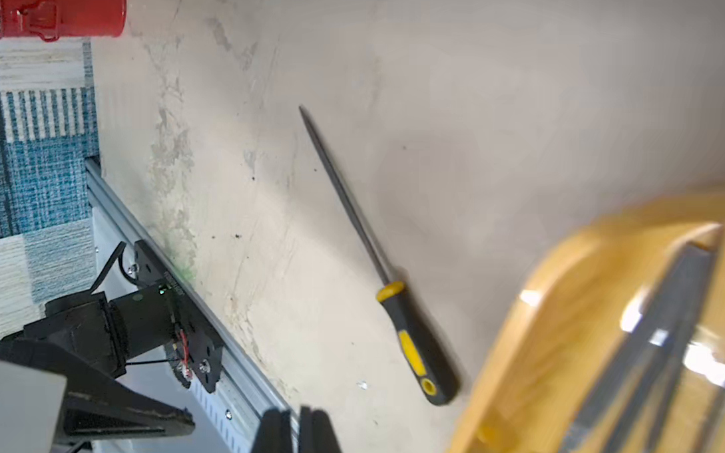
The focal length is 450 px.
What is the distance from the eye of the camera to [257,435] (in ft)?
0.291

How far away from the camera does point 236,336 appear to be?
421mm

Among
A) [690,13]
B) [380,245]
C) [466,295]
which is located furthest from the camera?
[380,245]

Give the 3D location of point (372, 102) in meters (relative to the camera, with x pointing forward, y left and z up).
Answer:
(0.241, -0.004, 0.063)

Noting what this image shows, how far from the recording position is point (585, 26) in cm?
16.9

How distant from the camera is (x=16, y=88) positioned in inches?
21.34

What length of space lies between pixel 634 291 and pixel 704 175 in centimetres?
4.3

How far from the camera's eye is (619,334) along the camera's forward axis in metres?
0.187

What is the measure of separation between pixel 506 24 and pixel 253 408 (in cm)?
37.3

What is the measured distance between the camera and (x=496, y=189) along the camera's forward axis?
20.8cm

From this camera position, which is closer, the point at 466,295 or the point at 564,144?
the point at 564,144

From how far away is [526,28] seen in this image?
181 mm

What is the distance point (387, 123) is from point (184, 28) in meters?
0.233

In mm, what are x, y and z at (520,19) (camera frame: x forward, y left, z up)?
(182, -61, 77)

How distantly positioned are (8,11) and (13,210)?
361 millimetres

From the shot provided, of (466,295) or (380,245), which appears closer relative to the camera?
(466,295)

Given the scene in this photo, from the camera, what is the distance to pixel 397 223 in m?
0.252

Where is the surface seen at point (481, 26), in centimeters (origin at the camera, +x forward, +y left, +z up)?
(19.3, -4.9, 7.9)

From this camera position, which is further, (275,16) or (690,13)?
(275,16)

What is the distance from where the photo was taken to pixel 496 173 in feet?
0.676

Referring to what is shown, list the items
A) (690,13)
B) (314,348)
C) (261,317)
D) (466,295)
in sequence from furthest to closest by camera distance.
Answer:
(261,317), (314,348), (466,295), (690,13)

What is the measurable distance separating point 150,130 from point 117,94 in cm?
9.9

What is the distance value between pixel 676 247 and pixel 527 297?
2.71 inches
